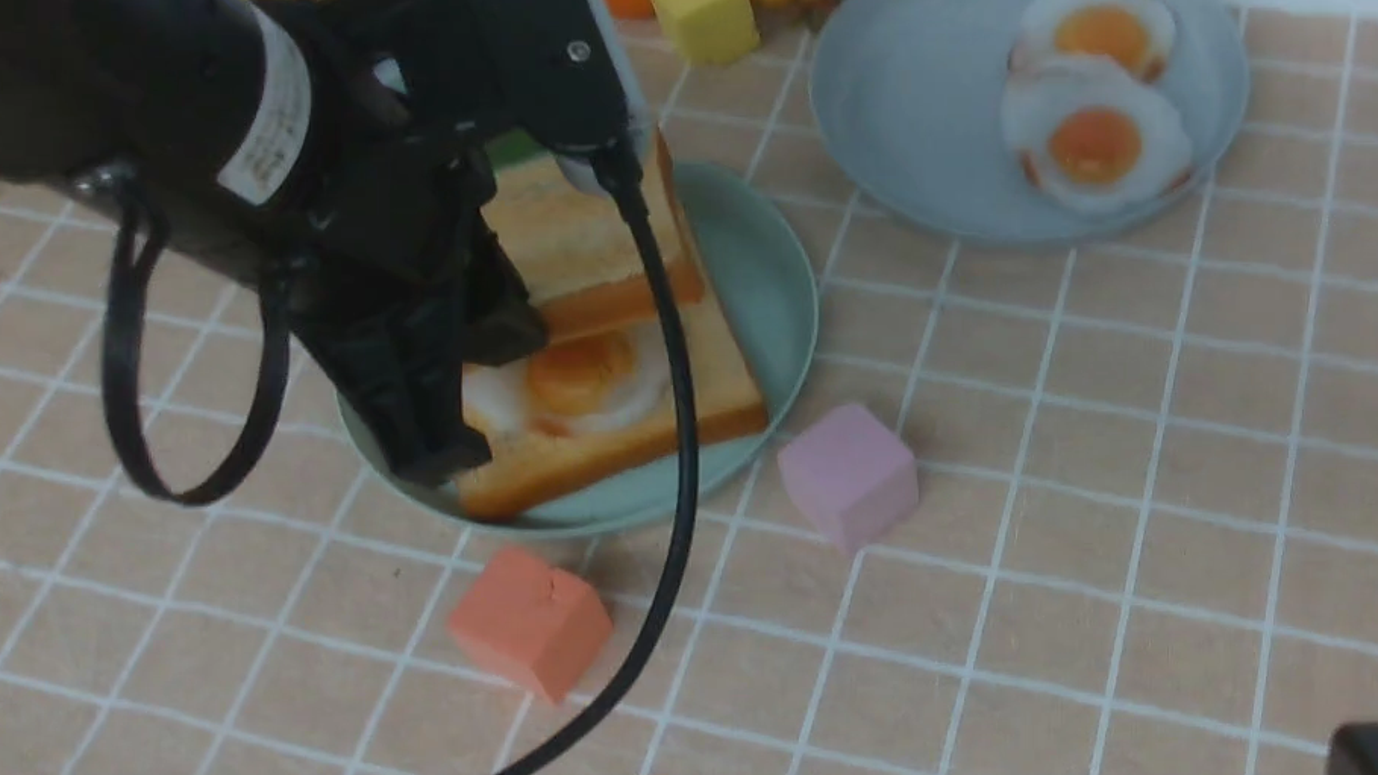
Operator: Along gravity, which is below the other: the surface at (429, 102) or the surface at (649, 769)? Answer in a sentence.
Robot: It's the surface at (649, 769).
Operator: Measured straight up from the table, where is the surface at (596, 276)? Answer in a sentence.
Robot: It's 62 mm up.
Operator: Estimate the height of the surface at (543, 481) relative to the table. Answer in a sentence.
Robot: It's 16 mm up.
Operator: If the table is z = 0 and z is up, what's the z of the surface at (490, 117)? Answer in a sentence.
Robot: Its height is 188 mm.
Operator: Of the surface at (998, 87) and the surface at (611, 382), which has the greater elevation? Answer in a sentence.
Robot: The surface at (611, 382) is higher.
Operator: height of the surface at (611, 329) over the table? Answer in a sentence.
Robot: It's 43 mm up.
